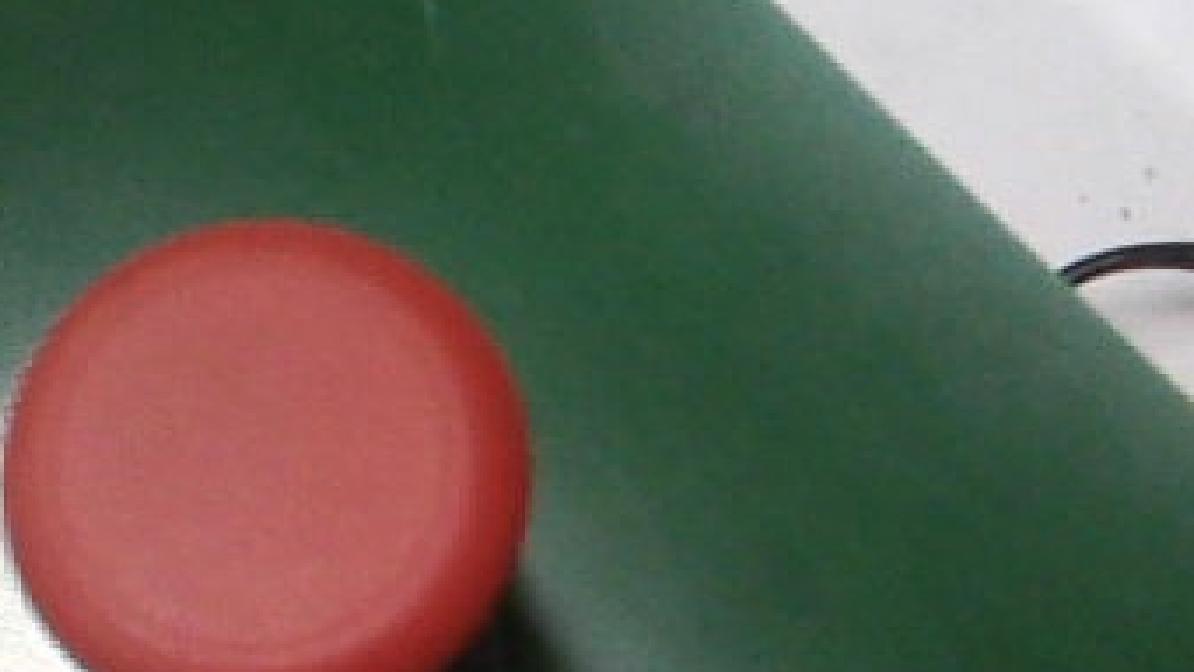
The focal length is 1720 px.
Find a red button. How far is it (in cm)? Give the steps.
Location: (267, 439)
Edges: (5, 479), (526, 479)
Size in pixels = 526 - 5 = 521 px
Actual size ≈ 3.7 cm
Depth = focal length × actual size / size in pixels = 1720 × 3.7 / 521 = 12.2 cm
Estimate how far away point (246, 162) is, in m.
0.210
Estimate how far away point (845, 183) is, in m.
0.208
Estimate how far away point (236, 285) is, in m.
0.123
